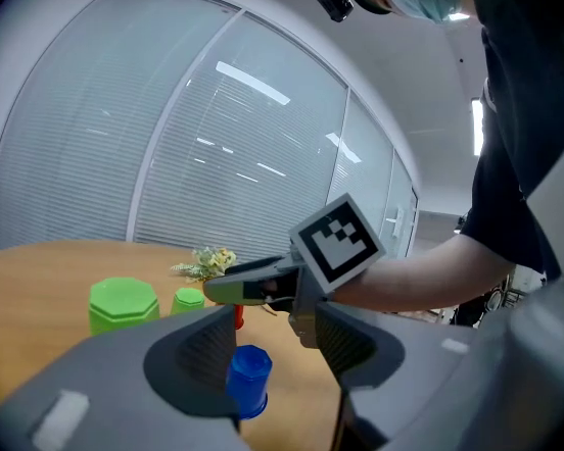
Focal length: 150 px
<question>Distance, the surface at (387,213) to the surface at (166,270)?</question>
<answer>224.7 cm</answer>
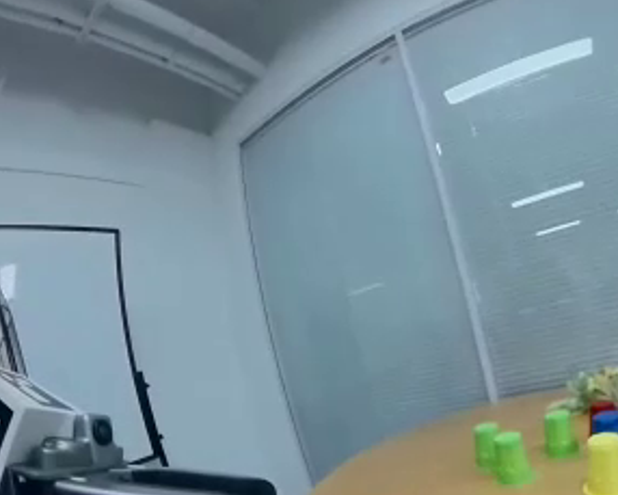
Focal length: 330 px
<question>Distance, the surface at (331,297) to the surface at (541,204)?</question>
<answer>94.8 cm</answer>
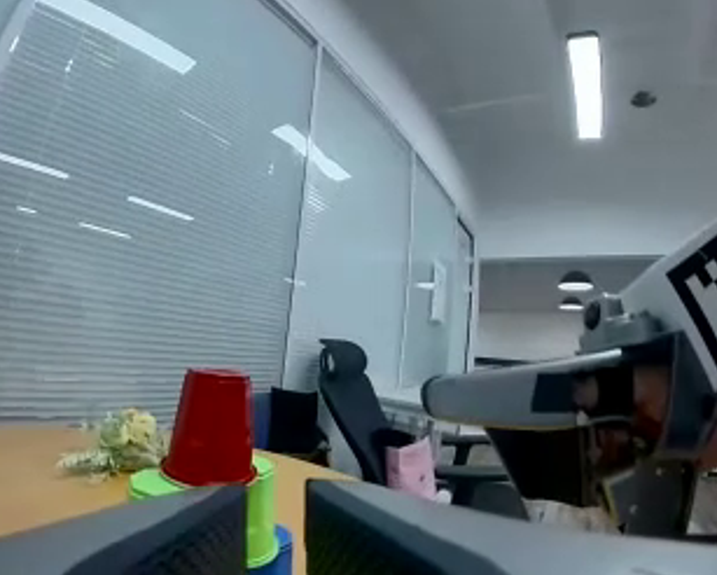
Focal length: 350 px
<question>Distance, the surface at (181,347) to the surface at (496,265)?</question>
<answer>430.1 cm</answer>
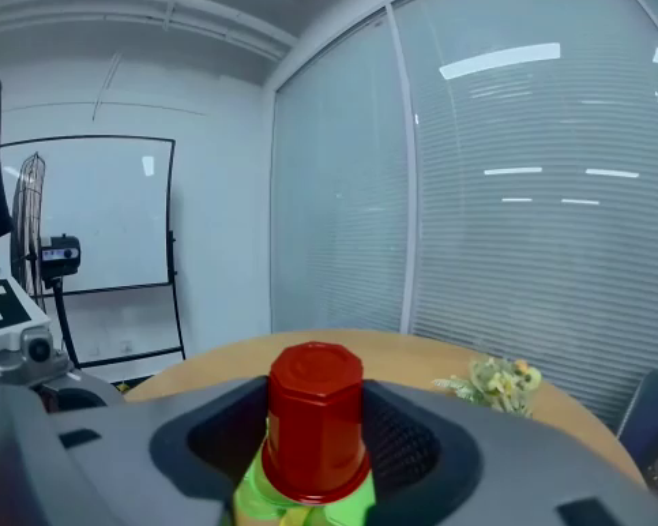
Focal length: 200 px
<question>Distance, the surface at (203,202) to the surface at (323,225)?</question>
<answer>92.1 cm</answer>
